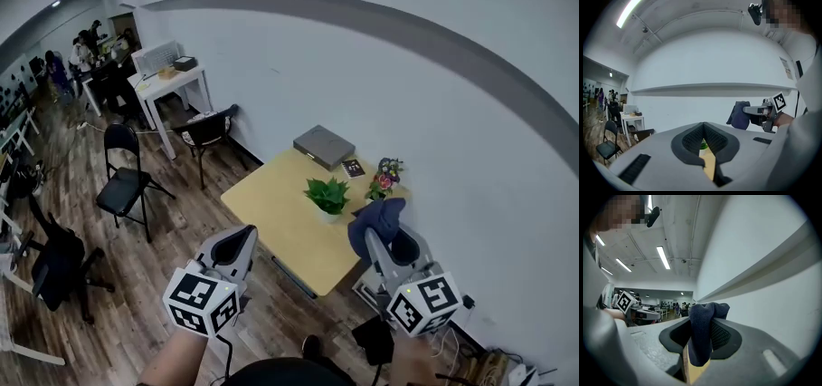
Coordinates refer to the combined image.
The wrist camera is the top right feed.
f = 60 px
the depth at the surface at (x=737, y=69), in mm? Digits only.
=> 637
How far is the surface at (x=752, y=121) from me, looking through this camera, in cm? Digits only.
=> 20.2
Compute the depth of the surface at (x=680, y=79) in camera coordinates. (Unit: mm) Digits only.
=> 771
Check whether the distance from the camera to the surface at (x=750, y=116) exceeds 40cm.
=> no
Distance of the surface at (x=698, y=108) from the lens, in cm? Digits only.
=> 83.2
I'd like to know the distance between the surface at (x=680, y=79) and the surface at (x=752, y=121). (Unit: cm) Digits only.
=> 87.5
